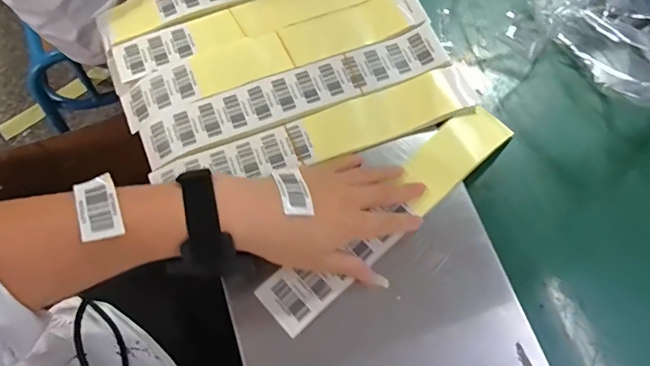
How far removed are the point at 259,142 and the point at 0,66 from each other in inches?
48.47

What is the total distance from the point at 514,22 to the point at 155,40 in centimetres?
40.8

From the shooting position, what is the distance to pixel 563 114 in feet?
1.656

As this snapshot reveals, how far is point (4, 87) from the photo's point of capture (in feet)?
4.126

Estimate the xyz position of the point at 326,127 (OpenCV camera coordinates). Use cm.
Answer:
(0.2, -5.5, 45.6)

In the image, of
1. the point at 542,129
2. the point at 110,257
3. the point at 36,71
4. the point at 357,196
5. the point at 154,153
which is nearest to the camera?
the point at 110,257

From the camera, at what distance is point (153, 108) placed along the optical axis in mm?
462

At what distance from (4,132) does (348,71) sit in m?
1.141

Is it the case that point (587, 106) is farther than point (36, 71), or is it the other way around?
point (36, 71)

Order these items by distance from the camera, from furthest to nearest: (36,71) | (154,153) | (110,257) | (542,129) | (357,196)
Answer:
(36,71), (542,129), (154,153), (357,196), (110,257)

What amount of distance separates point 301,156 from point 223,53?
5.42 inches

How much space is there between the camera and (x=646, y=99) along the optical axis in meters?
0.502

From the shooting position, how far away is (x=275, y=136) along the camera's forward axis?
45.1 centimetres

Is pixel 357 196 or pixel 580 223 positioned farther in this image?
pixel 580 223

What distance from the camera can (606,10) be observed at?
0.502 metres

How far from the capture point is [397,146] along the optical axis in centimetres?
45.9

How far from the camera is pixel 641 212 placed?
0.468 metres

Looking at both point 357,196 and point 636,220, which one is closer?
point 357,196

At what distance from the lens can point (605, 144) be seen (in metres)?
0.490

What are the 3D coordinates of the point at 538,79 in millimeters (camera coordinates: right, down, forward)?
(240, -117, 523)

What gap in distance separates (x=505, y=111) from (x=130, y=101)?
0.395 metres

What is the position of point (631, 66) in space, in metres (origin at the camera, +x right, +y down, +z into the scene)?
(0.333, -0.126, 0.504)

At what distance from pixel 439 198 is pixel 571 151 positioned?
0.169m
